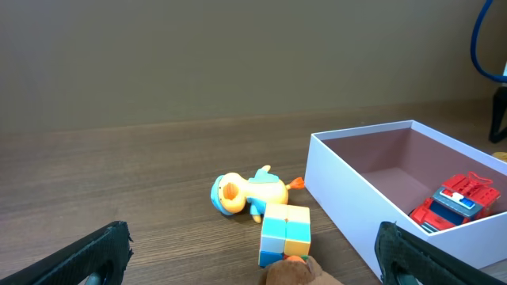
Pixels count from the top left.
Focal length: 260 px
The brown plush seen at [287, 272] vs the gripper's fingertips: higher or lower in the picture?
The brown plush seen at [287, 272] is lower in the picture.

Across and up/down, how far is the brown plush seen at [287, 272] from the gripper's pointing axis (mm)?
Move 28 mm to the right and 113 mm down.

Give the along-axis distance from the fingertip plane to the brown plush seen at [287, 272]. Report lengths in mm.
Around 69 mm to go.

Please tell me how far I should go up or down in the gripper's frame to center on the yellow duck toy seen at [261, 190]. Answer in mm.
Move the gripper 125 mm down.

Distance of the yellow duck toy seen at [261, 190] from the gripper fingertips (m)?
roughly 0.233 m

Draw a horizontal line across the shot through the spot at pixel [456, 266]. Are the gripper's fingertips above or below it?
The gripper's fingertips appear above the spot at pixel [456, 266] in the shot.

